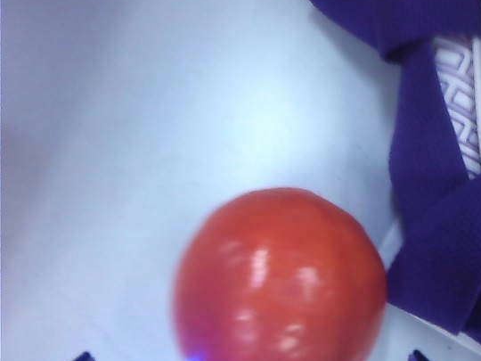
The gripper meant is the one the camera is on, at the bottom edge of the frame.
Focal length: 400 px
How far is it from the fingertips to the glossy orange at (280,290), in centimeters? ~2.8 centimeters
